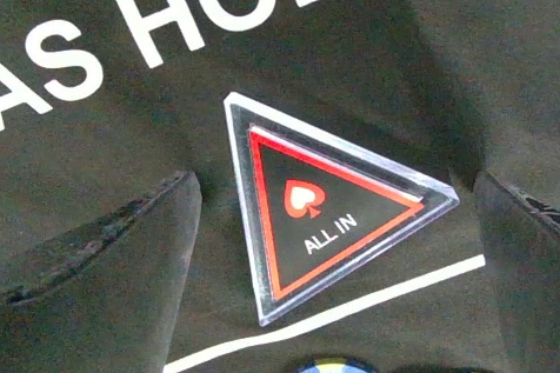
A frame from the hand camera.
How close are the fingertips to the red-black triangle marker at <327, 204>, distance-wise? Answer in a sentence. I'd put it at 0.7 centimeters.
